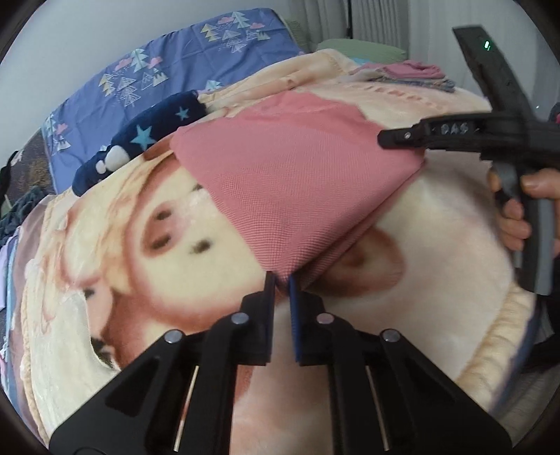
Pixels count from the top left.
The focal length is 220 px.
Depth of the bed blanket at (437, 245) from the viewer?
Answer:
roughly 0.14 m
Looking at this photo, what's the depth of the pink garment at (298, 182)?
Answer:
roughly 0.16 m
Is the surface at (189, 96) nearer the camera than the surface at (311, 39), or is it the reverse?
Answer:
the surface at (189, 96)
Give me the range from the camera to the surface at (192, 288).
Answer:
roughly 0.16 m
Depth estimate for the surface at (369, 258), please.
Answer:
roughly 0.15 m
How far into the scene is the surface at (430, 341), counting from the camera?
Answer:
roughly 0.10 m
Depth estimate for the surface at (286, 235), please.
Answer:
roughly 0.13 m
